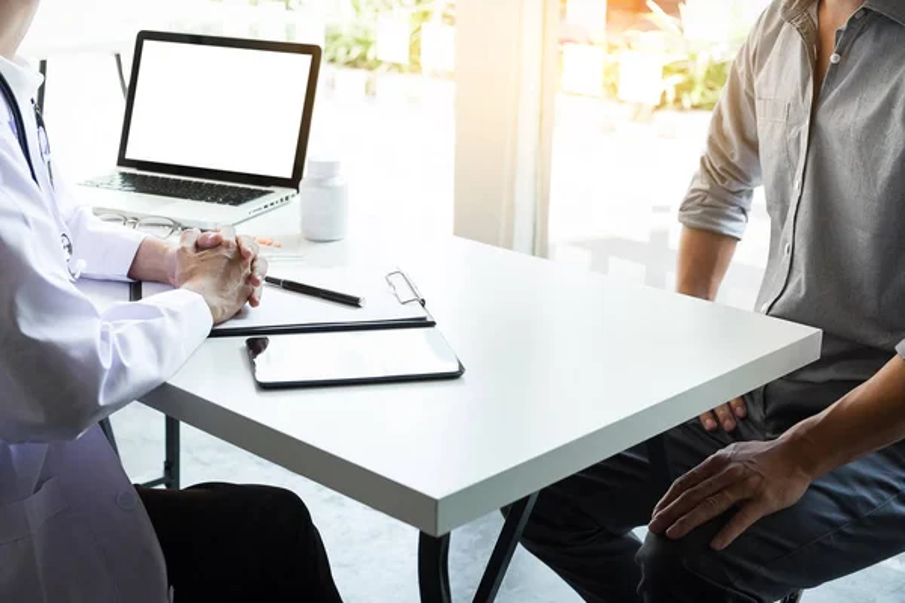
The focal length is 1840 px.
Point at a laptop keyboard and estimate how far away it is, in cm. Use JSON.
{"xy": [177, 187], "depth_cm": 226.4}
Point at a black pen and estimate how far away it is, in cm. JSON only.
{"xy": [315, 291], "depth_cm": 182.0}
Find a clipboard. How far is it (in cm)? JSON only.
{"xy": [329, 315], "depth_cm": 176.2}
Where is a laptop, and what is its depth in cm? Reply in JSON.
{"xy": [210, 128], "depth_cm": 233.2}
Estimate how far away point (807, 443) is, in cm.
173.4
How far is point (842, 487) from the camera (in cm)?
177.6
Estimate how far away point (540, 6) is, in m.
2.80
